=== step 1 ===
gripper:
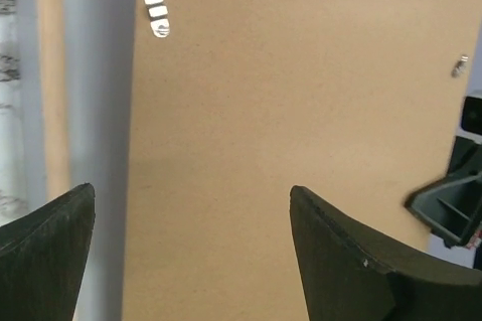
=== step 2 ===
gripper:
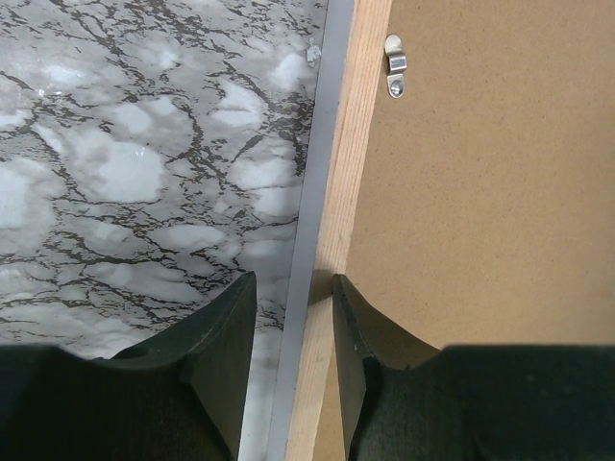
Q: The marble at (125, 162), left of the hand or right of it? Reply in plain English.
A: From what I can see, left.
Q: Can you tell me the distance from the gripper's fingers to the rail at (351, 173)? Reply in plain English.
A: About 48 millimeters from the rail at (351, 173).
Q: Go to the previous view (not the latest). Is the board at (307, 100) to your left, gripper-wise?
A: No
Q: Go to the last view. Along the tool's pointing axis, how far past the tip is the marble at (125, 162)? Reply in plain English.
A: About 19 millimeters along the axis.
